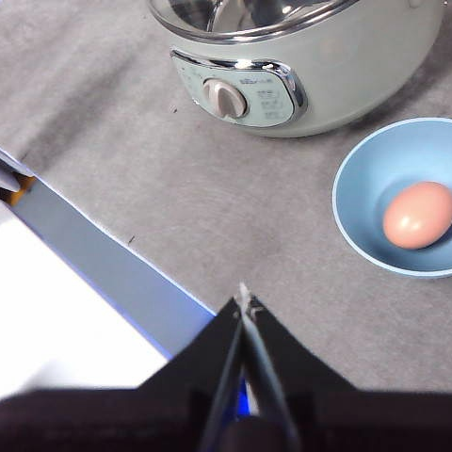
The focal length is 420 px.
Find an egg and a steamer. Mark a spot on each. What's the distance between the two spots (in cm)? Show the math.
Egg: pixel (418, 215), depth ≈ 30.5 cm
Steamer: pixel (331, 66), depth ≈ 30.9 cm
Offset across the image ≈ 12.4 cm
Depth offset = 30.9 - 30.5 = 0.4 cm
Distance = √(offset across the image² + depth offset²) = √(12.4² + 0.4²) = 12.4 cm
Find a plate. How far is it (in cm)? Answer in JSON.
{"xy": [360, 188], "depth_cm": 33.6}
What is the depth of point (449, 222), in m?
0.31
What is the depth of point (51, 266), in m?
0.47
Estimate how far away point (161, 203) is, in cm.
43.8
